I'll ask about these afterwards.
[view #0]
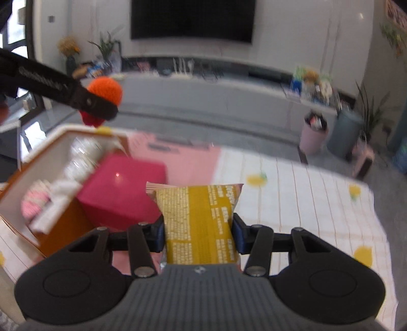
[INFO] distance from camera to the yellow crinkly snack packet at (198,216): 11.5 centimetres
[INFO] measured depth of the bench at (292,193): 42.6 centimetres
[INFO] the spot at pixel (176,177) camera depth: 44.6 centimetres
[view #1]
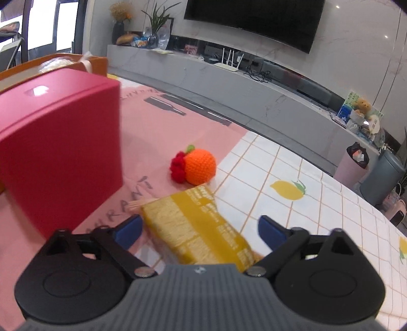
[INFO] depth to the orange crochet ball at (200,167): 20.7 centimetres
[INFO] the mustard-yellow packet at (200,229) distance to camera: 14.2 centimetres
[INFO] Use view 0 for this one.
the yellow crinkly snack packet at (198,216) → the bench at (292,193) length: 38.5 centimetres
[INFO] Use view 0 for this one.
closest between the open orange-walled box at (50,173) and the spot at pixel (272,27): the open orange-walled box at (50,173)
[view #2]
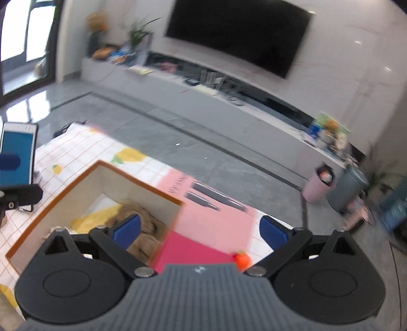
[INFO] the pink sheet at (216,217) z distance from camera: 51.0 centimetres
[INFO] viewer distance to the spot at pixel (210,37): 135.1 centimetres
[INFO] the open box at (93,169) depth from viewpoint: 36.2 centimetres
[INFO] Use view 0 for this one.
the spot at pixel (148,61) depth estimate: 173.9 centimetres
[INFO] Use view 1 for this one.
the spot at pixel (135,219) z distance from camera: 11.6 centimetres
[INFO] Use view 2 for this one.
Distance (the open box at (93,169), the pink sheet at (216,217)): 33.4 centimetres
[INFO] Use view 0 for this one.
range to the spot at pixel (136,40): 158.3 centimetres
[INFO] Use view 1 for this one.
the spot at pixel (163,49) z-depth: 170.9 centimetres
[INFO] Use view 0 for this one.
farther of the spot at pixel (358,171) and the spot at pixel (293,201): the spot at pixel (358,171)
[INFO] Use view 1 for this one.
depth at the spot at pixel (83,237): 7.7 centimetres
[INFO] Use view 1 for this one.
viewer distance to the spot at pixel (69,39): 213.3 centimetres
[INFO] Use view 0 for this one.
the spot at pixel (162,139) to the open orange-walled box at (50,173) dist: 34.1 centimetres
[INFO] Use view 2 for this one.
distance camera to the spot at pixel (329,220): 128.0 centimetres
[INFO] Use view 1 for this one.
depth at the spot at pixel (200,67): 145.4 centimetres
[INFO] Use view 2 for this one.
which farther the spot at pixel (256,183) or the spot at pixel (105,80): the spot at pixel (105,80)
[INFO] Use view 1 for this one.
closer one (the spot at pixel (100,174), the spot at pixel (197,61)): the spot at pixel (100,174)
